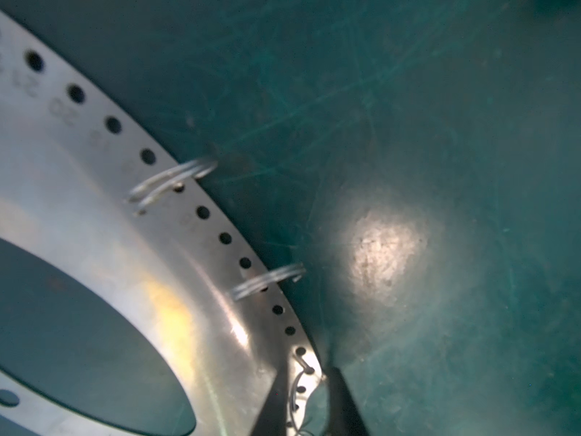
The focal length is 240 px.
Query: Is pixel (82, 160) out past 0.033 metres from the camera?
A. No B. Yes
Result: B.
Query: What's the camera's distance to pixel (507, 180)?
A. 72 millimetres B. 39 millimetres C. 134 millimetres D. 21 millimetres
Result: A.
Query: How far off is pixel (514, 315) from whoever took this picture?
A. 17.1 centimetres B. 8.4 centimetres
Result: B.
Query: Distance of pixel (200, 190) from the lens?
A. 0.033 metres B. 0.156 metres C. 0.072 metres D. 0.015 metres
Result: C.
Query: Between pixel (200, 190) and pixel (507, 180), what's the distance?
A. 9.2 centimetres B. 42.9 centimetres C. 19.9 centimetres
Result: A.
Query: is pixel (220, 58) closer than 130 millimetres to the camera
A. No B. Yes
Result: B.
